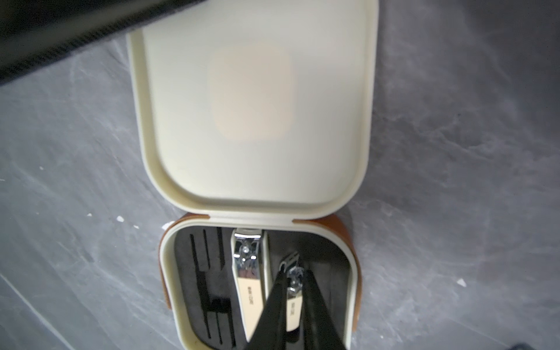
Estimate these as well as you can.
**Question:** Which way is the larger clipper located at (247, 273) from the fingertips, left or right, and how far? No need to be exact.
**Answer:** left 2 cm

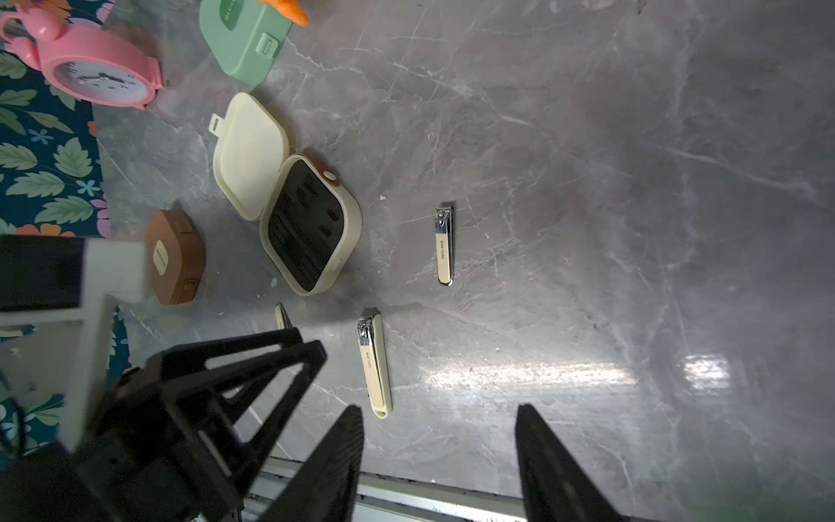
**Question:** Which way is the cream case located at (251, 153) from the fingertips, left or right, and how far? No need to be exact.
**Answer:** left 20 cm

